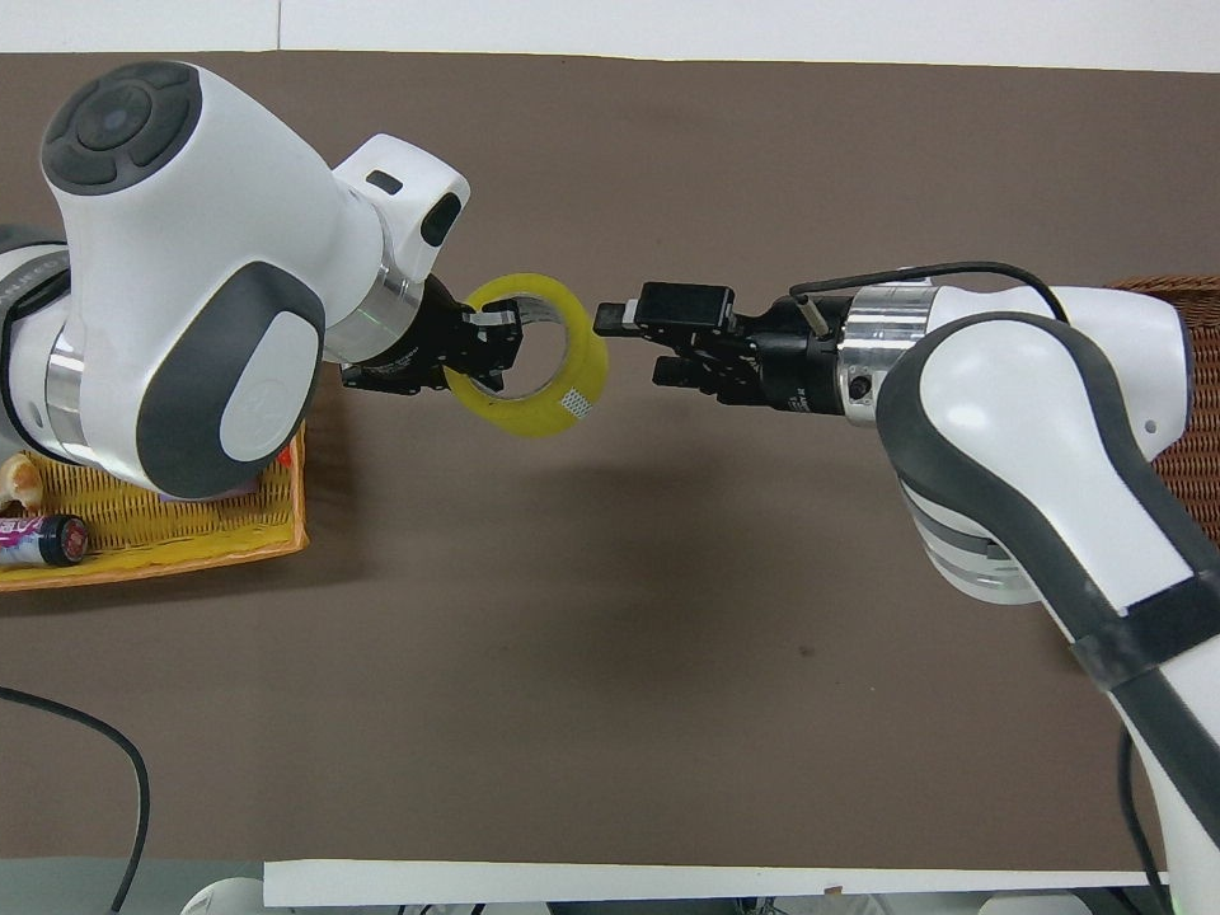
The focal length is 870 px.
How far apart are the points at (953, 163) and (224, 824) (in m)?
0.95
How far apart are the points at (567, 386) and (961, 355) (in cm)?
30.4
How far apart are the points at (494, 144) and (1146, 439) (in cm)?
67.5
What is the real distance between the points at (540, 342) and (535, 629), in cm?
28.1
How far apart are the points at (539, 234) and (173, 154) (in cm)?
56.2
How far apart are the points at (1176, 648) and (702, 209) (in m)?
0.66
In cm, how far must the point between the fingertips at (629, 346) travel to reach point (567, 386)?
5.6
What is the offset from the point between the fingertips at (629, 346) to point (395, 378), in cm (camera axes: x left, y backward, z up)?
14.3, 8.6, -3.1
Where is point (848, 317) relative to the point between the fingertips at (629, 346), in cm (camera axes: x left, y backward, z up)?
-13.1, 11.6, 0.2
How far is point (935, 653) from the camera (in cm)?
83.8
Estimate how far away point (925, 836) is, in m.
0.82
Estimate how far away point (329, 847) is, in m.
0.82
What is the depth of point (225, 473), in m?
0.38
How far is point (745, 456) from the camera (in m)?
0.85
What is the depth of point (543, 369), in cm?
86.2
